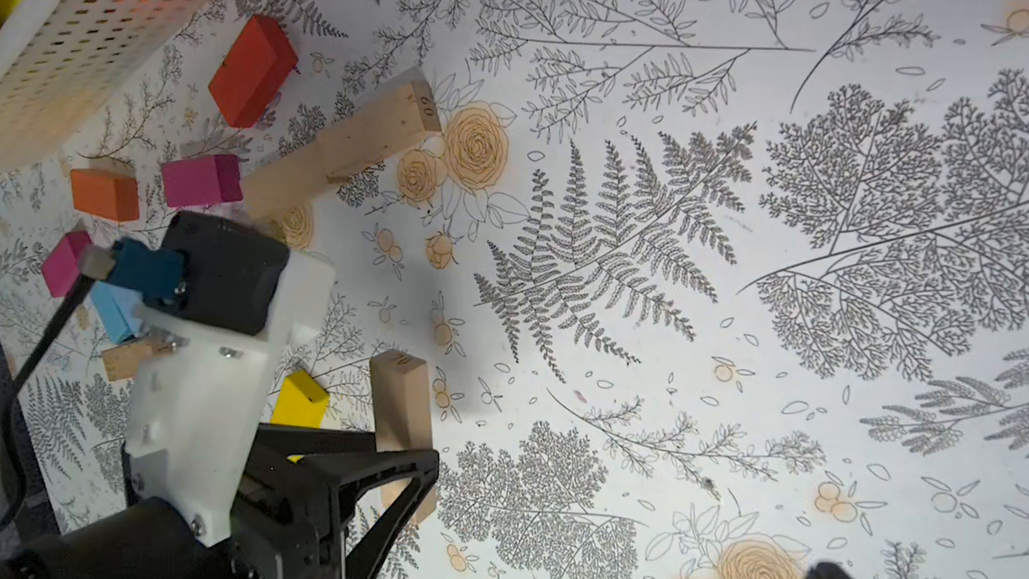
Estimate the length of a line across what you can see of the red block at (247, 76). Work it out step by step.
Physical span ≈ 6.4 cm
Edge pixels: (221, 113), (281, 31)
Apparent span = √((281 - 221)² + (113 - 31)²) = 102 px
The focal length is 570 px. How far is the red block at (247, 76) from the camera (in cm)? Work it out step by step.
Depth = focal length · physical span / apparent span = 570 · 6.4 / 102 = 35.8 cm
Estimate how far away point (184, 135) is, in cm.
39.8
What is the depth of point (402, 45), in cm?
30.3
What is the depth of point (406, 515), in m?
0.25
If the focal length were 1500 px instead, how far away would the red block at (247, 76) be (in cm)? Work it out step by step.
Depth = focal length · physical span / apparent span = 1500 · 6.4 / 102 = 94.1 cm
